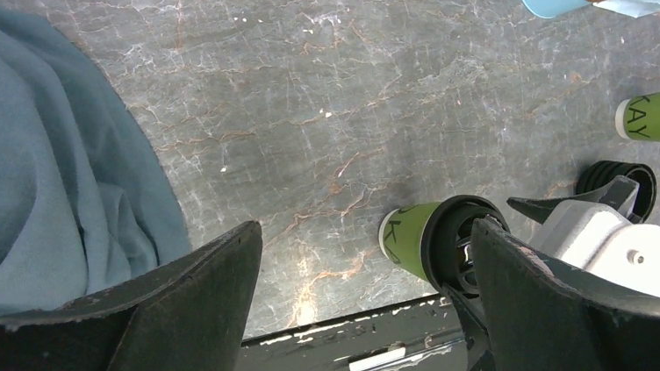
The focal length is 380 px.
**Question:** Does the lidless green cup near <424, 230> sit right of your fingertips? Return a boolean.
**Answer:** True

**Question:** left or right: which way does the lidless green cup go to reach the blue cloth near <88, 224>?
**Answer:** Left

